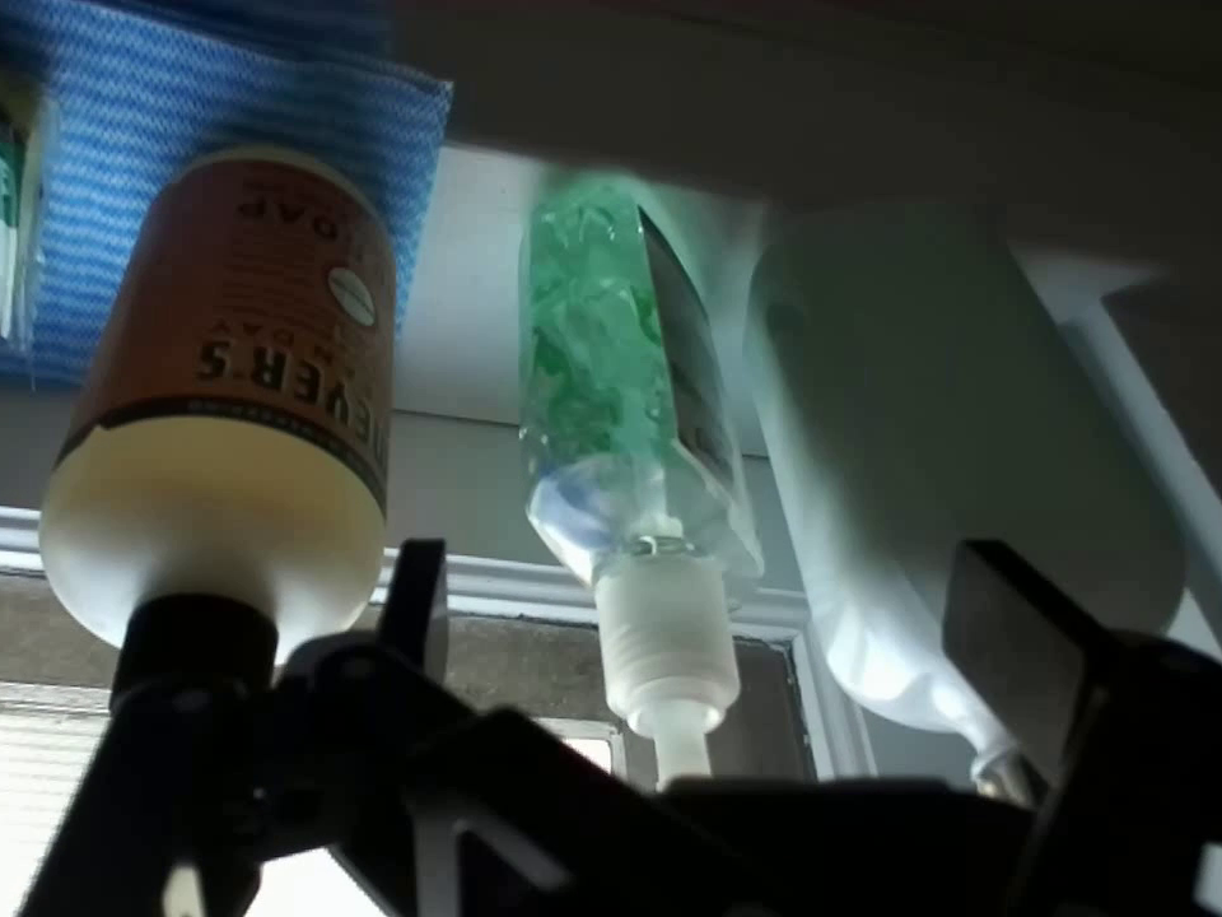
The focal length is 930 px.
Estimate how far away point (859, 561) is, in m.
0.204
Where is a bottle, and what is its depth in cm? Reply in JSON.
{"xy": [639, 507], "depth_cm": 20.0}
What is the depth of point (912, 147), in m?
0.293
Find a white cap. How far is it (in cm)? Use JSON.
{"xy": [662, 596], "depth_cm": 19.3}
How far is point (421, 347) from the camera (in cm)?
30.4
